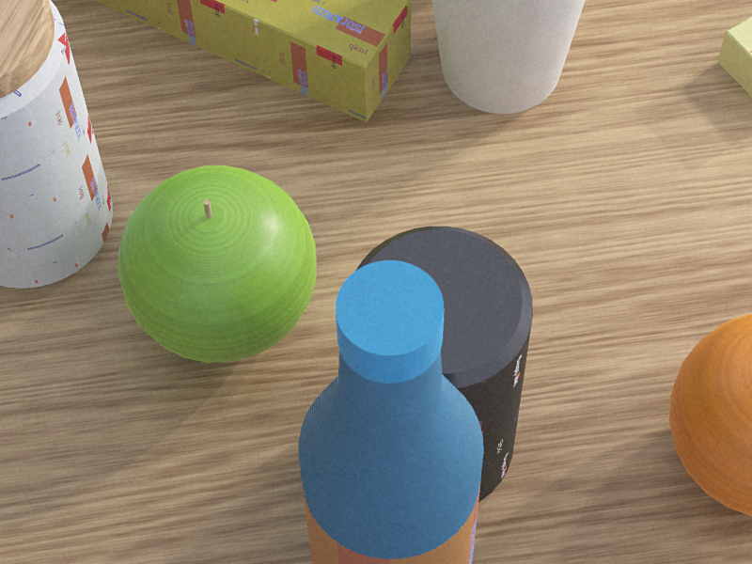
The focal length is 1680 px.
distance from camera to the bottle seen at (x=390, y=432) ... 19.6 inches
distance from camera to the point at (x=14, y=558) ... 26.5 inches
distance from camera to the point at (x=458, y=524) ... 21.6 inches
